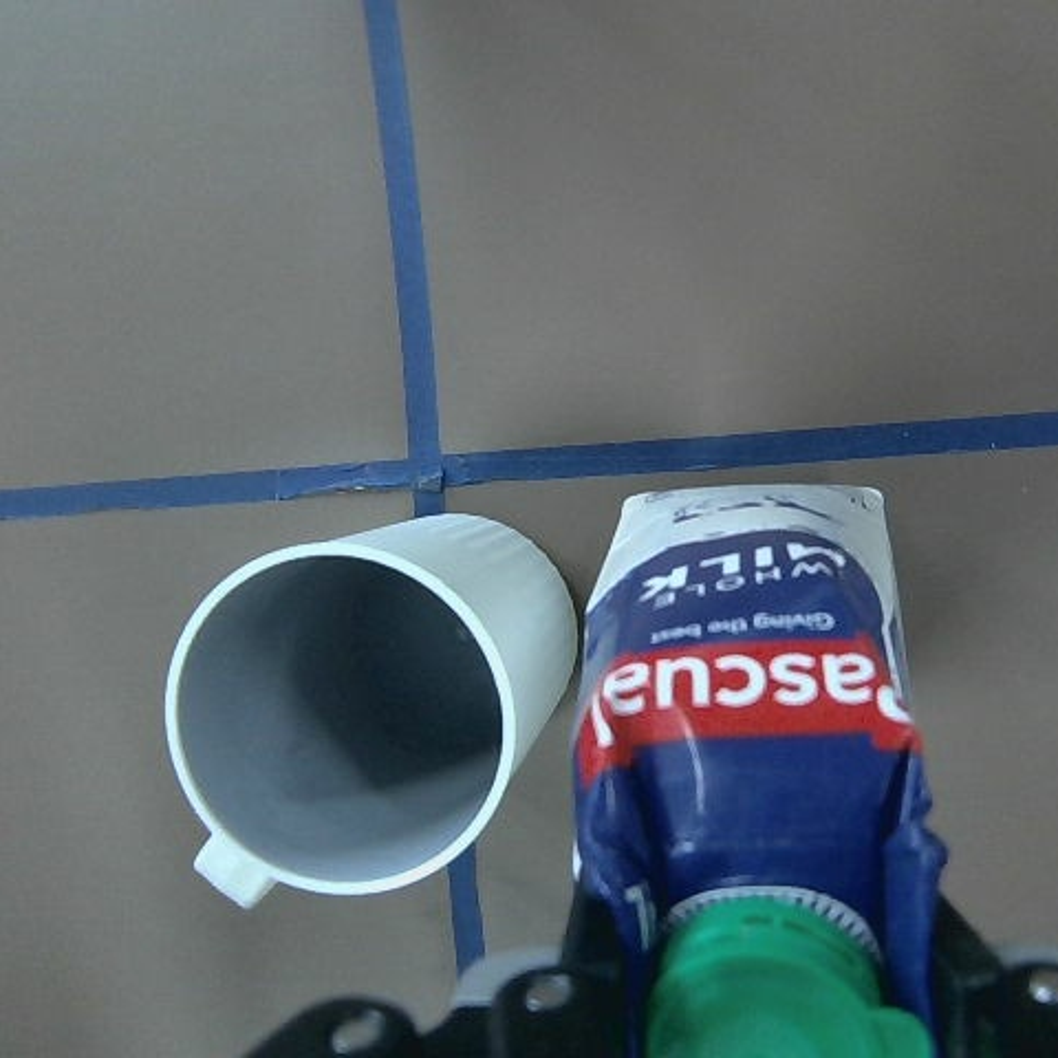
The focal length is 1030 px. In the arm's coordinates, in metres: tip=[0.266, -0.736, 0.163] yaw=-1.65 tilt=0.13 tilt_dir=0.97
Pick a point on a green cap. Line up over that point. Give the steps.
Green cap: at (763, 990)
Going straight down, the gripper lands at: (747, 898)
Gap right in the image ≈ 0.004 m
Gap up in the image ≈ 0.006 m, ignoring height (the point only appears below the landing spot because of the viewpoint)
Image right, in the arm's axes = (cos(yaw), sin(yaw)) = (cos(-1.65), sin(-1.65)) = (-0.079, -0.997)
Image up, in the arm's axes = (-sin(yaw), cos(yaw)) = (0.997, -0.079)
Move = gap right · image right + gap up · image up = 0.004 · (-0.079, -0.997) + 0.006 · (0.997, -0.079) = (0.006, -0.004) m
Goal = tip + move = (0.266, -0.736) + (0.006, -0.004) = (0.272, -0.740) m
Distance to move = √(0.006² + (-0.004)²) = 0.007 m
Lined up before the move (within 0.02 m)? 0.007 < 0.02, so yes
